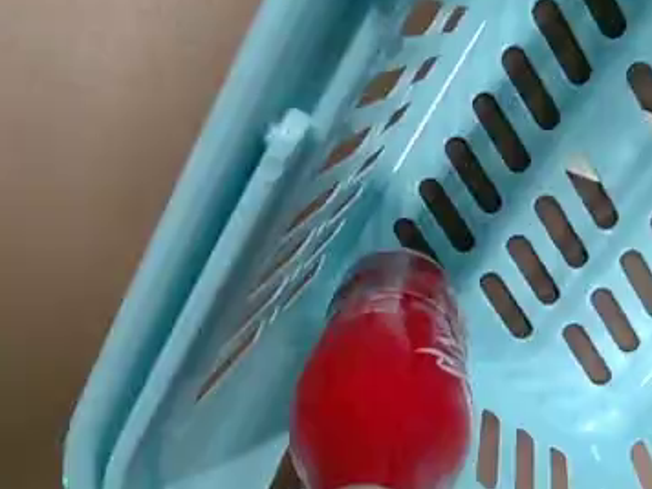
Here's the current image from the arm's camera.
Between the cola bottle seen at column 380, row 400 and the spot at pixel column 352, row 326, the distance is 3.3 cm.
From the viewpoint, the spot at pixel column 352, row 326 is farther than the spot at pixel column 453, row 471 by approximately 2.7 cm.
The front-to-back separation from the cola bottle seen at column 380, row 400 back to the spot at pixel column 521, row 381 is 16.1 cm.
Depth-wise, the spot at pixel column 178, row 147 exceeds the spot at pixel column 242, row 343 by 11.4 cm.
